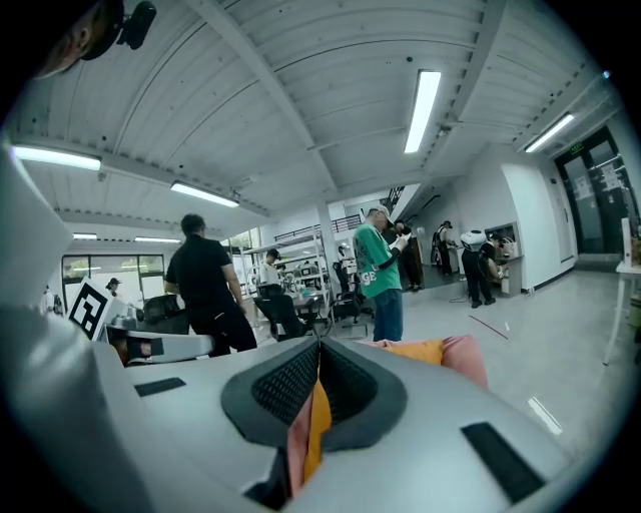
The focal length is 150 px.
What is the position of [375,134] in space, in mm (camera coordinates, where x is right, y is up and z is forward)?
(806, 1852, 1768)

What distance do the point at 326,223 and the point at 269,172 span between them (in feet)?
5.218

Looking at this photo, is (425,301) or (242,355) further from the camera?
(425,301)

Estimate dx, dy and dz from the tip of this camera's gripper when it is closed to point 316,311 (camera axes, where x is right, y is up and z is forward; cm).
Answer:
(-5.3, -88.9, 262.9)

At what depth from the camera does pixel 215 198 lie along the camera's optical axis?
6.672ft

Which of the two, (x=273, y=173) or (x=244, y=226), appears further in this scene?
(x=244, y=226)

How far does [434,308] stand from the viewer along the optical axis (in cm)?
240.9

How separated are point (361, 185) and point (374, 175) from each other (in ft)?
1.187

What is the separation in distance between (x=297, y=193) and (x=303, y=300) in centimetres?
233.4

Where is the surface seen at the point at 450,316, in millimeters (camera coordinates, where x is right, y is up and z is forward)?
(2125, -906, 1936)

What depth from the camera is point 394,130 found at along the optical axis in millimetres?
1673

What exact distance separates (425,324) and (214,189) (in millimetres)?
4273

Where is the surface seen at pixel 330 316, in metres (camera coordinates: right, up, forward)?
(0.163, -0.921, 2.417)

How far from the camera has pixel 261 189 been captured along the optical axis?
2.762m

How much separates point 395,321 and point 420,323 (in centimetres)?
139.2

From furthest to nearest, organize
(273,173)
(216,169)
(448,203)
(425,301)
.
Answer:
(448,203) > (425,301) > (273,173) > (216,169)

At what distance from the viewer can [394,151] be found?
2.166 meters

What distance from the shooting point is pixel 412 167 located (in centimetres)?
267.0

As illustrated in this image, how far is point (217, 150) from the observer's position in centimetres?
151.6

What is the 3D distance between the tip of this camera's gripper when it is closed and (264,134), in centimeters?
226.6

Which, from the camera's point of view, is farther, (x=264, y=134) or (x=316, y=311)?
(x=316, y=311)

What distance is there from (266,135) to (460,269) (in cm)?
512.0

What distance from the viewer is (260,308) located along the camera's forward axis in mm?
1674

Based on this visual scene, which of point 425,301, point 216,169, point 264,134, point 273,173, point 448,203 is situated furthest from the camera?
point 448,203

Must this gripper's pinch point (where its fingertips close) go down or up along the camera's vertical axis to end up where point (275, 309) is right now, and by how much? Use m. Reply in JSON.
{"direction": "down", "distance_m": 0.493}

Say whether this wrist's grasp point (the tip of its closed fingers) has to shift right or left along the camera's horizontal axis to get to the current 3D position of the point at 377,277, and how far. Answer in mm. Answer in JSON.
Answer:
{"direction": "right", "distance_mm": 491}

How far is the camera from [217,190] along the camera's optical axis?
2.351m
